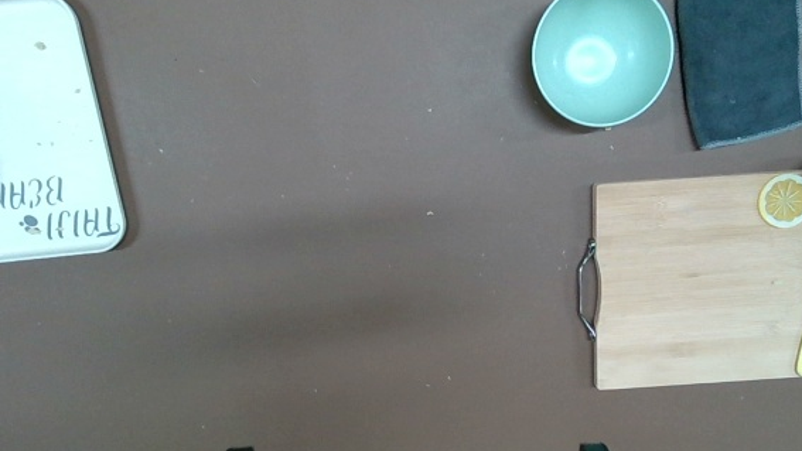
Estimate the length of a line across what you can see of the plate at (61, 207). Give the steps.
Real size ≈ 26.2 cm
Edge pixels: (62, 0), (62, 255)
Size in the image = 255 - 0 = 255 px
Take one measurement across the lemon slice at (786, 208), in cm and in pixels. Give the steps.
Real size ≈ 5.8 cm
Edge pixels: (786, 174), (786, 228)
Size in the image = 228 - 174 = 54 px
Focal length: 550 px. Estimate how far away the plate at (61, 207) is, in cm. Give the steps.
Depth = focal length × real size / size in the image = 550 × 26.2 / 255 = 56.5 cm
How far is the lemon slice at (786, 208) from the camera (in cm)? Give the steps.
Depth = focal length × real size / size in the image = 550 × 5.8 / 54 = 59.1 cm
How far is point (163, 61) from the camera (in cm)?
55.8
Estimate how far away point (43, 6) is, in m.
0.540
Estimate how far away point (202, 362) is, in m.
0.629
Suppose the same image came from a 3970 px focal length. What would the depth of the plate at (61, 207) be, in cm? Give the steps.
Depth = focal length × real size / size in the image = 3970 × 26.2 / 255 = 407.9 cm
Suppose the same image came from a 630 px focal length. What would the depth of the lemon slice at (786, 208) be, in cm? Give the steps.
Depth = focal length × real size / size in the image = 630 × 5.8 / 54 = 67.7 cm
